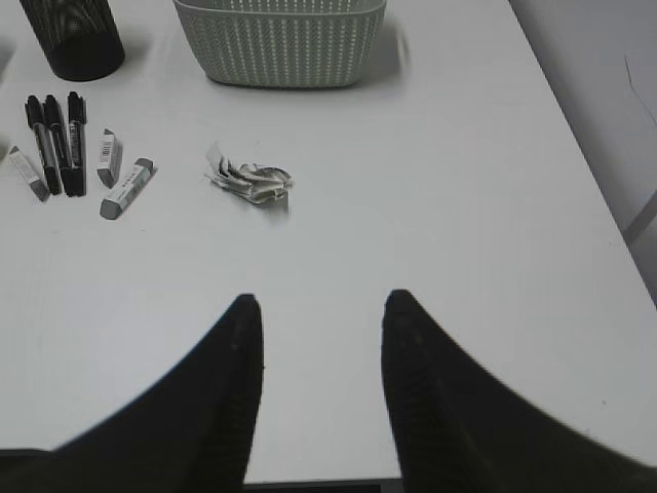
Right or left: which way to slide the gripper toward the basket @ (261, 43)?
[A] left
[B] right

[A] left

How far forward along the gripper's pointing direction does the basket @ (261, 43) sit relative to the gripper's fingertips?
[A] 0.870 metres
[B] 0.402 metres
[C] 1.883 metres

[B] 0.402 metres

